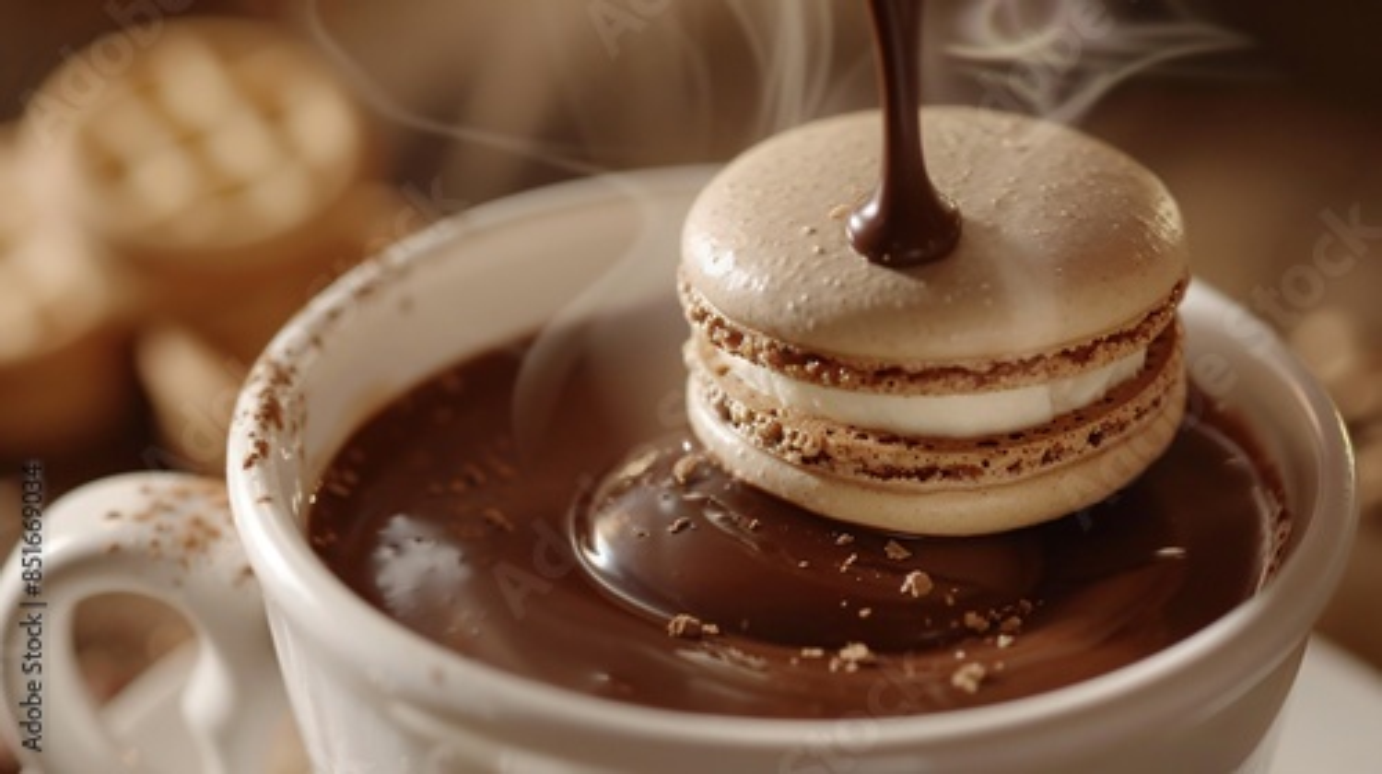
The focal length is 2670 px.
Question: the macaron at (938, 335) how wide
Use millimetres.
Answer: 43 millimetres

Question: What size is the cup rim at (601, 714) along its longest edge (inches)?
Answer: 3.7 inches

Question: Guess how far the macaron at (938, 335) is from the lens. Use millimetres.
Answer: 229 millimetres

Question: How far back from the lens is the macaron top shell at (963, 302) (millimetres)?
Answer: 230 millimetres

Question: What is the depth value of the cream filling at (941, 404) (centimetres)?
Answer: 23.4 centimetres

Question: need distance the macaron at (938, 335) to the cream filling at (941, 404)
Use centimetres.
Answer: 0.8 centimetres

